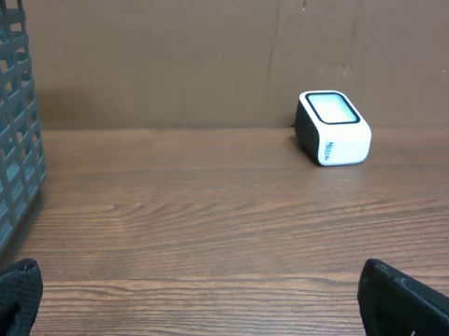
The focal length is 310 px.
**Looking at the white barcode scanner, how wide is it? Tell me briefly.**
The physical width of the white barcode scanner comes out to 4.7 in.

